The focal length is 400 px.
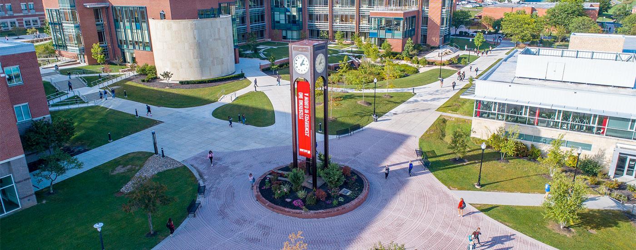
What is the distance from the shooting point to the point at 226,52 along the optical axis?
204 feet

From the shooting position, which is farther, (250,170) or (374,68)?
(374,68)

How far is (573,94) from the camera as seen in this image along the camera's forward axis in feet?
107

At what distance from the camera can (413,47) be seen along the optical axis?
255 feet

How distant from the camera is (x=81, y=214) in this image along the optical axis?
26125 millimetres

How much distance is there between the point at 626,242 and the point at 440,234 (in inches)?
409

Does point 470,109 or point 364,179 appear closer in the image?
point 364,179

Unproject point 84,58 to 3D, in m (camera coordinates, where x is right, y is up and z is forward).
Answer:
(-39.90, 11.36, 68.75)

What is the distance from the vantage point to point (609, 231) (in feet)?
78.9

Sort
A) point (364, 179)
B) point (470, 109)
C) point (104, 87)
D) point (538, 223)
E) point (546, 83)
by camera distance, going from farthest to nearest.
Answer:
point (104, 87)
point (470, 109)
point (546, 83)
point (364, 179)
point (538, 223)

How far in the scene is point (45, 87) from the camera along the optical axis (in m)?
53.7

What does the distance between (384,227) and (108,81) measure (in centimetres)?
5026

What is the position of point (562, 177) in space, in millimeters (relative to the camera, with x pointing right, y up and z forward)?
(14884, -3198, 24547)

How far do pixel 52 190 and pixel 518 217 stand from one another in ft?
105

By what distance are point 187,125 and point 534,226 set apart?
109 ft

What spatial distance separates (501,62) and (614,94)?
15.3 meters

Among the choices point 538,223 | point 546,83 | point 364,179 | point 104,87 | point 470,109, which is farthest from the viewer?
point 104,87

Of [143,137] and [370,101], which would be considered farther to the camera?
[370,101]

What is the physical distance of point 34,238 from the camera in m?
23.7

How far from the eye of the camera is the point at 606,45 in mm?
46656

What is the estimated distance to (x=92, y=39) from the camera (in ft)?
222

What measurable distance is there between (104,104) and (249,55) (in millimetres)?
33529

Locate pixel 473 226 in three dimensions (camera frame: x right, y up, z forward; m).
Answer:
(9.53, -6.21, 24.75)
